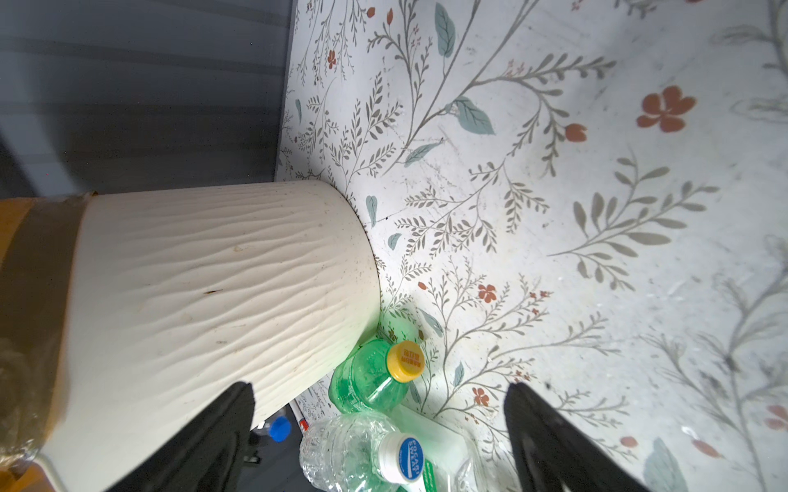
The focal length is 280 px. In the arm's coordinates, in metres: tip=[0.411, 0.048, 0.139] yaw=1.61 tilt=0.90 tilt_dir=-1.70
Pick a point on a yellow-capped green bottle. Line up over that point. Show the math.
Yellow-capped green bottle: pixel (370, 380)
Spot straight below the gripper: (537, 281)
Offset right in the image ≈ -0.109 m
Offset up in the image ≈ -0.125 m
Image right, in the arm's axes = (cos(yaw), sin(yaw)) = (cos(1.61), sin(1.61)) = (-0.039, 0.999)
Image up, in the arm's axes = (-sin(yaw), cos(yaw)) = (-0.999, -0.039)
Move = offset right × image right + offset up × image up = -0.109 × (-0.039, 0.999) + (-0.125) × (-0.999, -0.039) = (0.129, -0.104) m
Goal = tip + move = (0.411, 0.048) + (0.129, -0.104) = (0.540, -0.056) m
Length of the move = √(0.129² + (-0.104)²) = 0.166 m
Lined up before moving (within 0.02 m)? 0.166 ≥ 0.02, so no
